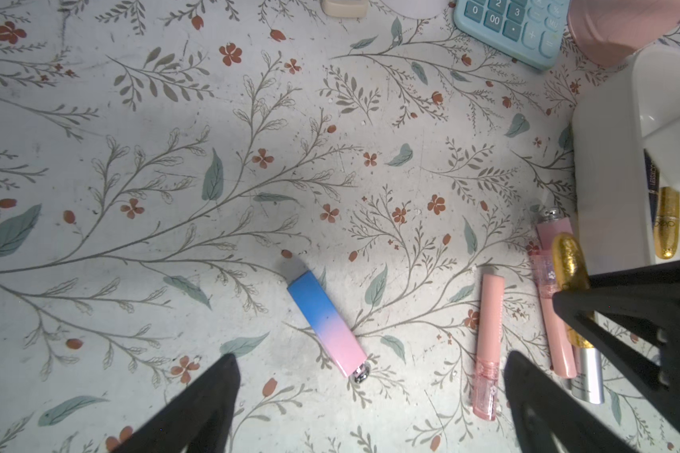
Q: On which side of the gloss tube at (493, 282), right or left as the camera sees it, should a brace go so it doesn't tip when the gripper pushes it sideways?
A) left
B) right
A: B
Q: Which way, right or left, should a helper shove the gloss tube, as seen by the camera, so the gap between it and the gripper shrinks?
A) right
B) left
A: B
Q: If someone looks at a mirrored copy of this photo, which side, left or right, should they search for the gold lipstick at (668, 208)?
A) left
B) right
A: A
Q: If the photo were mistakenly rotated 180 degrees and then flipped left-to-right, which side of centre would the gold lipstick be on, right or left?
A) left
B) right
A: B
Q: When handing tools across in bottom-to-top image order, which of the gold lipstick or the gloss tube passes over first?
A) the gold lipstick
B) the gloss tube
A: B
